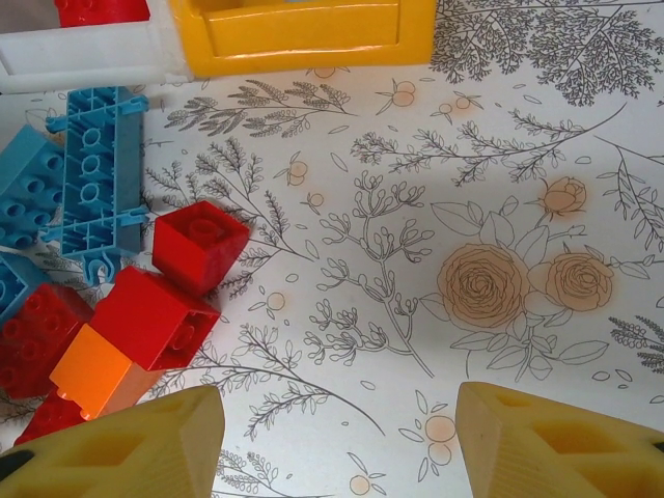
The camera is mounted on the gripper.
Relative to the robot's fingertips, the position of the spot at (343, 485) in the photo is lower.
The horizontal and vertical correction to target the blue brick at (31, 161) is 0.157 m to the left and 0.025 m up.
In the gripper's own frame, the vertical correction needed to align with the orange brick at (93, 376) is 0.052 m down.
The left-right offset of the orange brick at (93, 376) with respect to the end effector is 0.105 m to the left.
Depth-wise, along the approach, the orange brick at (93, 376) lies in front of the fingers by 0.065 m.
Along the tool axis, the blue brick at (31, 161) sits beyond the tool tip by 0.139 m.
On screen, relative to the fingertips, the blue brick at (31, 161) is higher.
